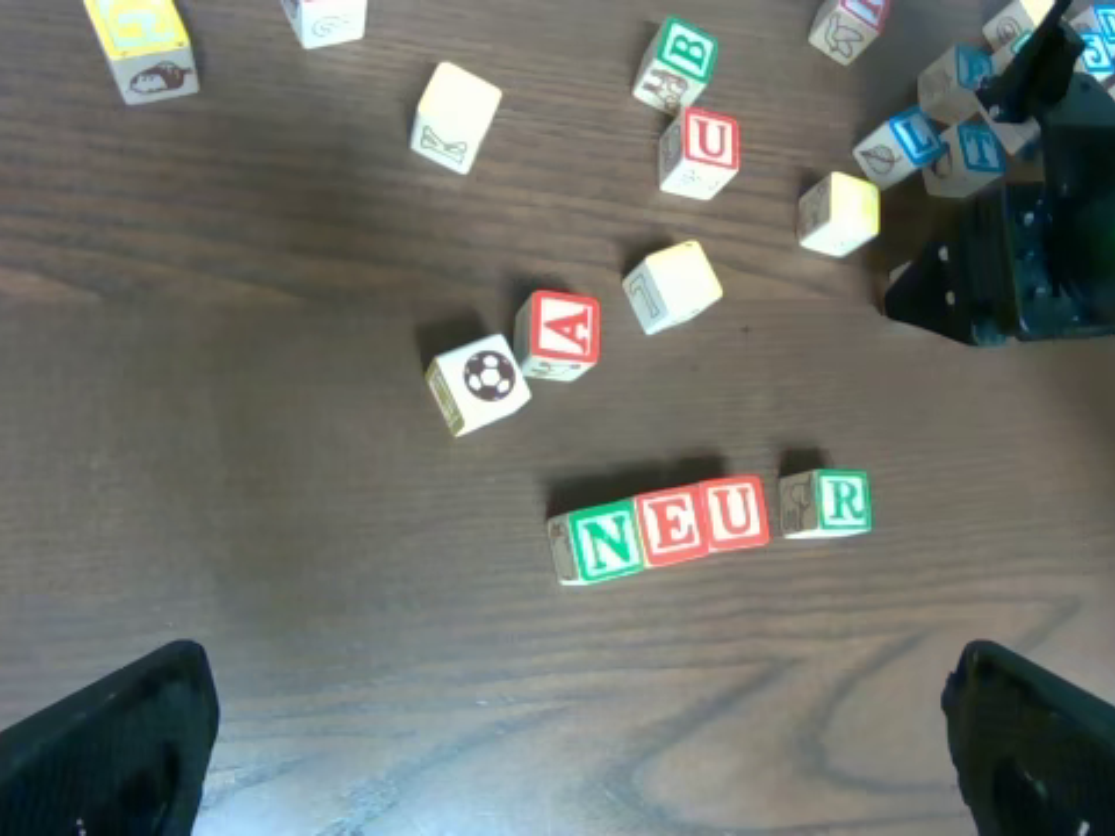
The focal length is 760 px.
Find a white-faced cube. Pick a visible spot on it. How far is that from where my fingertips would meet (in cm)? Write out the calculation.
Where the fingertips would meet: at (567, 686), depth ≈ 9.5 cm
White-faced cube: at (674, 289), depth ≈ 34.0 cm
Forward = object depth - fingertip depth = 34.0 - 9.5 = 24.5 cm
Right of the fingertips ≈ 4.6 cm
Down from the fingertips ≈ -9.2 cm
Total distance = √(forward² + right² + down²) = √(24.5² + 4.6² + (-9.2)²) = 26.6 cm
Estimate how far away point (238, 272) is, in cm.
31.0
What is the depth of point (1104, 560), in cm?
43.3
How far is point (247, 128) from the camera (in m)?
0.324
